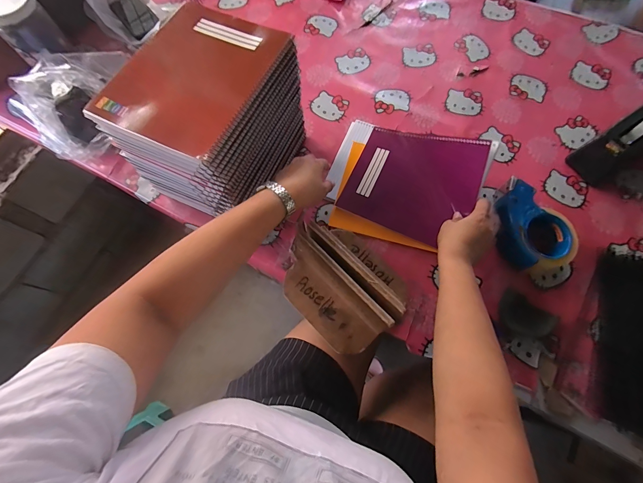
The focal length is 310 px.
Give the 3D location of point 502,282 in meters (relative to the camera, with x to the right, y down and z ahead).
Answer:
(0.321, 0.072, 0.553)

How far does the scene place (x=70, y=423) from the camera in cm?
20.2

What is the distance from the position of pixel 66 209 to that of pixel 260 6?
0.902 metres

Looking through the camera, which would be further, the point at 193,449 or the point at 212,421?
the point at 212,421

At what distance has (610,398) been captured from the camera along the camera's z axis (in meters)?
0.474

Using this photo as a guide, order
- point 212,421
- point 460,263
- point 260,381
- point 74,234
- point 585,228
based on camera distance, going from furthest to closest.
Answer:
point 74,234 → point 585,228 → point 260,381 → point 460,263 → point 212,421

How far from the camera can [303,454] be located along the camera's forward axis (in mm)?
265

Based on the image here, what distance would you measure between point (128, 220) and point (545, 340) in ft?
4.305

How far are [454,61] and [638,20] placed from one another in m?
1.067

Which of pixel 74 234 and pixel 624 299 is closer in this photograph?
pixel 624 299

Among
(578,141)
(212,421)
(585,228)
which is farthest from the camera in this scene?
(578,141)

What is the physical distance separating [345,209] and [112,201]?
0.960 meters

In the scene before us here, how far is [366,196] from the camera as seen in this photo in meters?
0.615

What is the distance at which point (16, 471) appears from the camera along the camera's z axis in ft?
0.549

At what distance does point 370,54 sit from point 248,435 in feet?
2.636

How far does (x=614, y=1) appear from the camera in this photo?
121.1 centimetres

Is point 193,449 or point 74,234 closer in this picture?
point 193,449

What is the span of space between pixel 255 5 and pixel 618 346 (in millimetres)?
1076

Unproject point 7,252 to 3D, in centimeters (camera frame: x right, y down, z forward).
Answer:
(-94.8, 3.3, 94.0)

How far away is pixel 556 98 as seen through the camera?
0.686 m

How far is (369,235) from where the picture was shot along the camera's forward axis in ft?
1.935

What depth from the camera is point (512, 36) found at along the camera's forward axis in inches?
29.49

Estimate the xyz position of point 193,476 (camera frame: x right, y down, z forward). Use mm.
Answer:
(-90, 164, 219)
